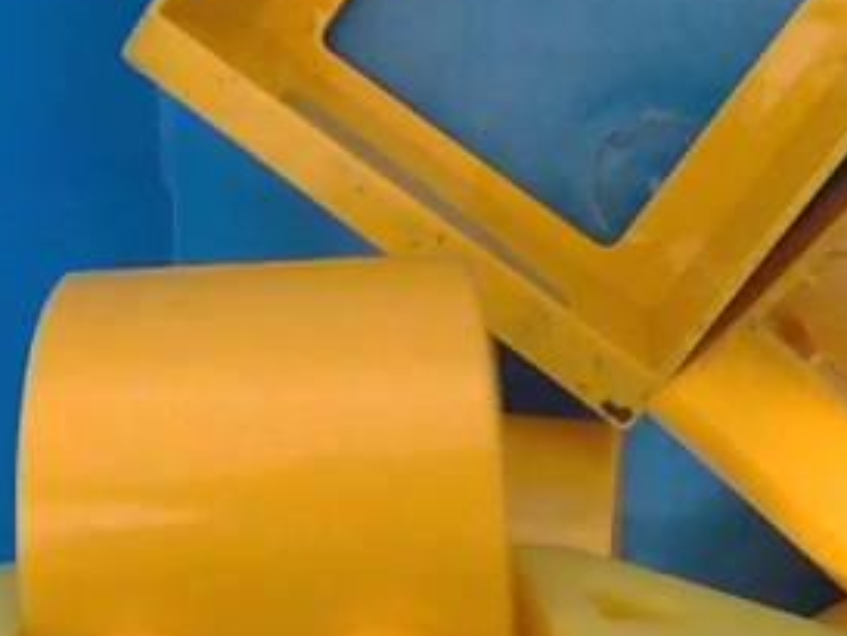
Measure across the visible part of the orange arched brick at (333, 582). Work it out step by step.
Real size: about 3.1 cm
Edge pixels: (21, 596), (514, 574)
Size in pixels = sqrt((514 - 21)^2 + (596 - 574)^2) = 493 px
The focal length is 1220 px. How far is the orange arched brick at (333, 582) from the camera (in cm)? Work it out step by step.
Distance = focal length * real size / size in pixels = 1220 * 3.1 / 493 = 7.7 cm
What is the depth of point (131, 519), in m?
0.075
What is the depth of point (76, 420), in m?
0.078
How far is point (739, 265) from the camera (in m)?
0.116
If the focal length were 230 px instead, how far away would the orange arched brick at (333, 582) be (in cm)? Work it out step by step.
Distance = focal length * real size / size in pixels = 230 * 3.1 / 493 = 1.4 cm
